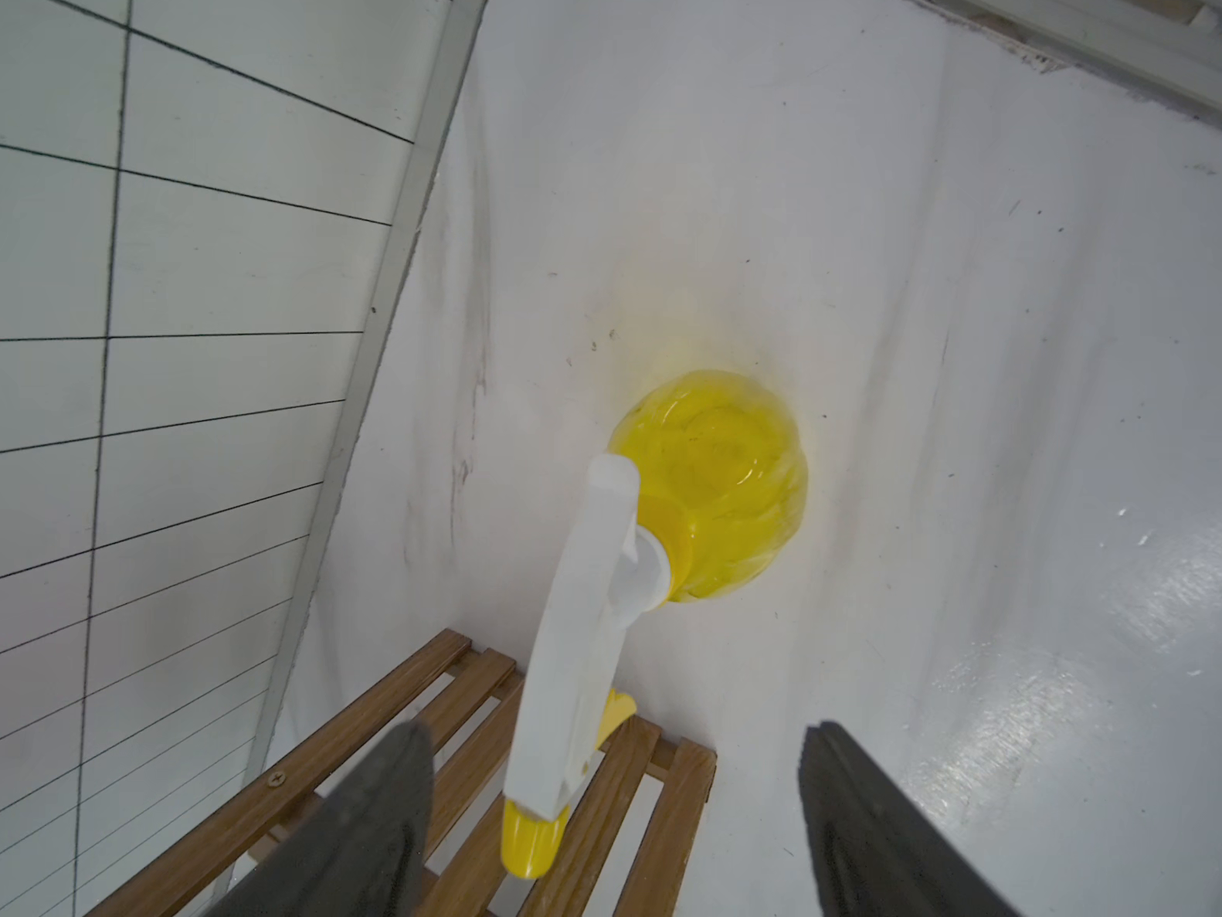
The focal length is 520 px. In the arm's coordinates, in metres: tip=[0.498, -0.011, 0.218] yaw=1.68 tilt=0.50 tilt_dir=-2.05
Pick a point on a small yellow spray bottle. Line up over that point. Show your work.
Small yellow spray bottle: pixel (697, 483)
Spot straight below the gripper: (735, 559)
Offset right in the image ≈ -0.015 m
Offset up in the image ≈ 0.024 m
Image right, in the arm's axes = (cos(yaw), sin(yaw)) = (cos(1.68), sin(1.68)) = (-0.109, 0.994)
Image up, in the arm's axes = (-sin(yaw), cos(yaw)) = (-0.994, -0.109)
Move = offset right × image right + offset up × image up = -0.015 × (-0.109, 0.994) + 0.024 × (-0.994, -0.109) = (-0.022, -0.018) m
New position = tip + move = (0.498, -0.011) + (-0.022, -0.018) = (0.476, -0.029) m
Length of the move = √((-0.022)² + (-0.018)²) = 0.028 m
Lined up already (within 0.02 m)? 0.028 ≥ 0.02, so no
